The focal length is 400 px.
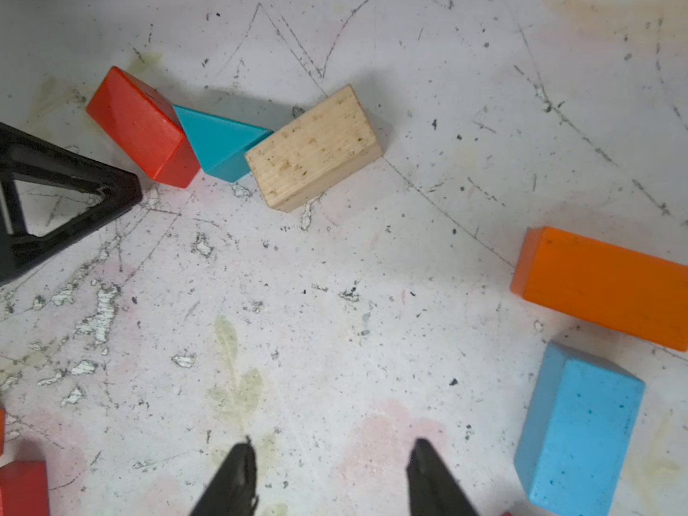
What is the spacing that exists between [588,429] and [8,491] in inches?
11.95

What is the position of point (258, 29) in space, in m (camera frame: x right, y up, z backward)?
(-0.049, 0.122, -0.220)

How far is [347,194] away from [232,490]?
0.154 m

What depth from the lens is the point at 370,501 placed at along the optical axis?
21.2cm

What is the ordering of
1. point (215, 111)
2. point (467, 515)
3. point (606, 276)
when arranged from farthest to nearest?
point (215, 111)
point (606, 276)
point (467, 515)

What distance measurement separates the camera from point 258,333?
0.731 feet

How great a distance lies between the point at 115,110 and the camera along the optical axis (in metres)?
0.205

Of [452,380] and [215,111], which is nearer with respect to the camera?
[452,380]

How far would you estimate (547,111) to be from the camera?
19.2cm

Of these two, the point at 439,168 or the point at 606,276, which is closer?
the point at 606,276

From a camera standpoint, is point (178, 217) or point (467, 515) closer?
point (467, 515)

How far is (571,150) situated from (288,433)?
0.195m

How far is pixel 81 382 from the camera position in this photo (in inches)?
9.71

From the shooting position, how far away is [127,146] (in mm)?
204

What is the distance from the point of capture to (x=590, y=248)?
163mm

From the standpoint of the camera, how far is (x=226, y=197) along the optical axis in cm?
22.6

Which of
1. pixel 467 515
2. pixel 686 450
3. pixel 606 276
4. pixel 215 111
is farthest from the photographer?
pixel 215 111

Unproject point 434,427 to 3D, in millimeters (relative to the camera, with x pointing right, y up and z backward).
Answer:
(44, -78, -205)

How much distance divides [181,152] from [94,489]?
201mm

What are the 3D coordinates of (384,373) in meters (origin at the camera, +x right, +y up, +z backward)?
(0.020, -0.055, -0.209)

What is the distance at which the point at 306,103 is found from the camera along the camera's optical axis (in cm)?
21.6

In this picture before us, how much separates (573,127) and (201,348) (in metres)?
0.221

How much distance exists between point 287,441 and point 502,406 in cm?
11.1
